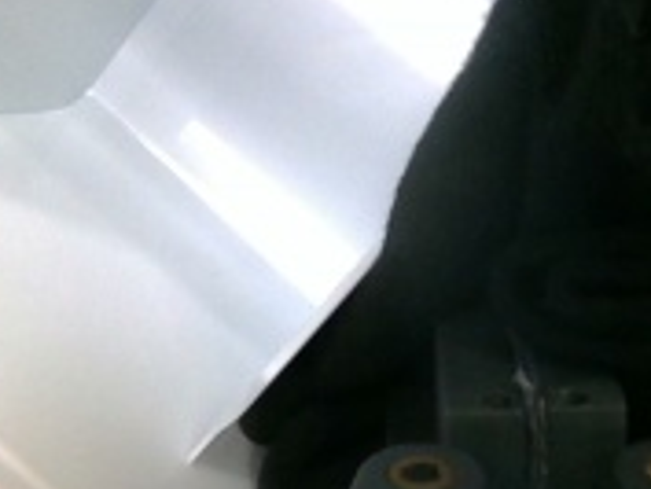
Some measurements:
(1) Between the point at [57, 288] and the point at [255, 20], which is nearer the lens?
Solution: point at [57, 288]
(2) Would you say the point at [299, 34] sits under 0.08 metres away from the camera?
Solution: no
(3) From where this photo was taken, how far away is the point at [75, 79], in m? No need to be exact. Number only.
Solution: 0.14
